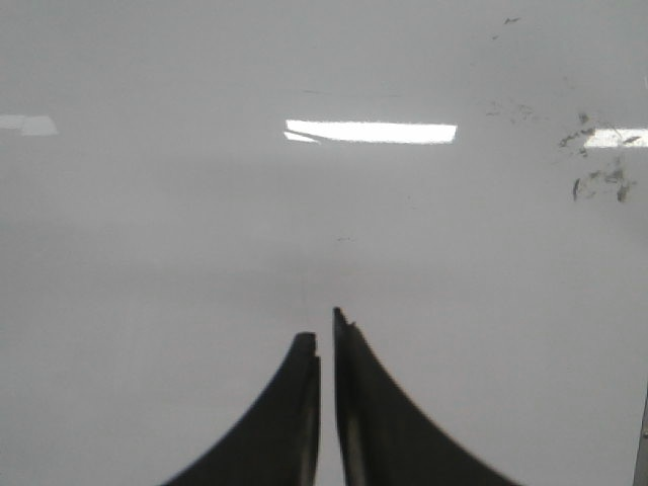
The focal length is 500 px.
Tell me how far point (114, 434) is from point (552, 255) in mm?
339

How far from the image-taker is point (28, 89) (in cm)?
33.8

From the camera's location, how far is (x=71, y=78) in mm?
336

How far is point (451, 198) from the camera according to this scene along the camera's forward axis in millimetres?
337

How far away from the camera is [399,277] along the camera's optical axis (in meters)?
0.343

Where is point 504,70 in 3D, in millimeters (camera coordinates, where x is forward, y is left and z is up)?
(330, -121, 106)

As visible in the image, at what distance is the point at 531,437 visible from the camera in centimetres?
36.2

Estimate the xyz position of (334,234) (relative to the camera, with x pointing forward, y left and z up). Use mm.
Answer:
(341, -9, -2)

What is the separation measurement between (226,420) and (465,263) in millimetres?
205

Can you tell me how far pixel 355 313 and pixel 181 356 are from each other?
12.9 cm

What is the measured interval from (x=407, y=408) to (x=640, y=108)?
1.106ft

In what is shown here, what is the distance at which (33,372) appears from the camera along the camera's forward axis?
36.5 cm

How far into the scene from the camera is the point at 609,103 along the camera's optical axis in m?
0.331

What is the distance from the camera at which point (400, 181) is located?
1.105ft

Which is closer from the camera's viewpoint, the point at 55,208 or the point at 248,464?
the point at 248,464

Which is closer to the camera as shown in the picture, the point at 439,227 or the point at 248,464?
the point at 248,464

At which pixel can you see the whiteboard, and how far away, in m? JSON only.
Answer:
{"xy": [151, 252], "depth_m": 0.348}
